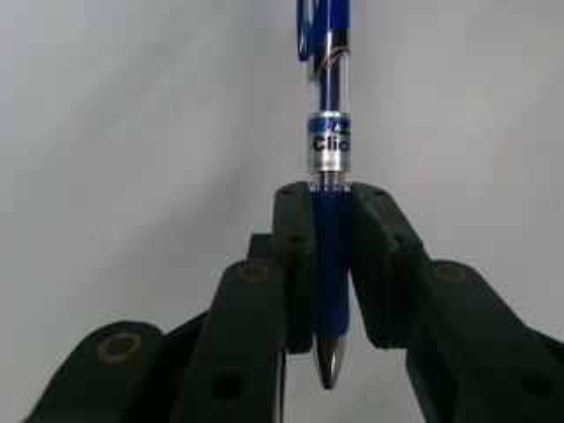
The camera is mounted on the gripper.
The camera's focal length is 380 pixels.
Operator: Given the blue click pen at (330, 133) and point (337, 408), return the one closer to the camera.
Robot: the blue click pen at (330, 133)
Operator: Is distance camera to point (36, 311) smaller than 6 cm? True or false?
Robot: false
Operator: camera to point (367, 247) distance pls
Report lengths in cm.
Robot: about 8.1 cm
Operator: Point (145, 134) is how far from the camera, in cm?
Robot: about 14.0 cm
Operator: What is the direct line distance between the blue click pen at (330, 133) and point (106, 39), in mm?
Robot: about 99 mm
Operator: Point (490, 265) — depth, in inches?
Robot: about 6.0 in
